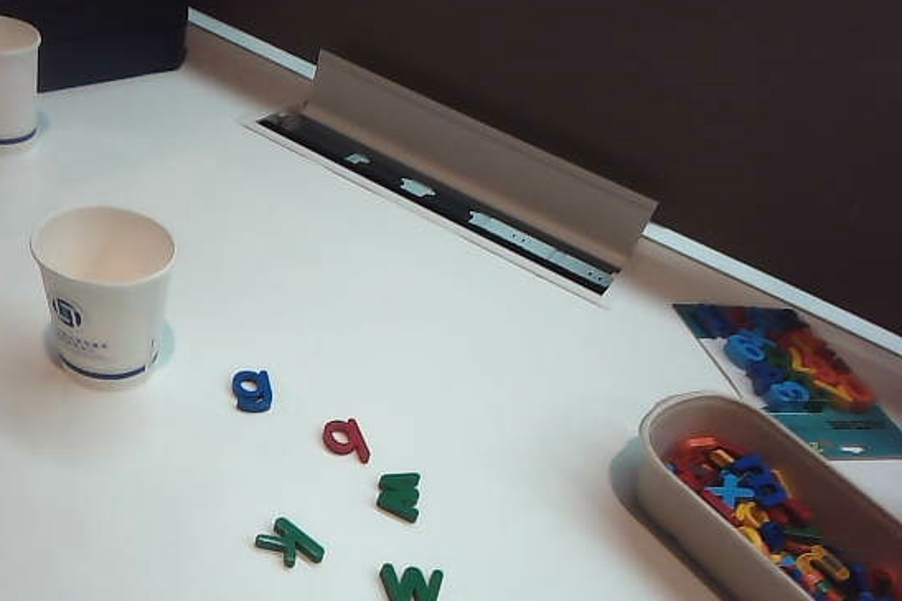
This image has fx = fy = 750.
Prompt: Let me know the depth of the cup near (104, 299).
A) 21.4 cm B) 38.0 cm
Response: B

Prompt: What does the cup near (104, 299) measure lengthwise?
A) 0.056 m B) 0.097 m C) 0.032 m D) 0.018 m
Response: B

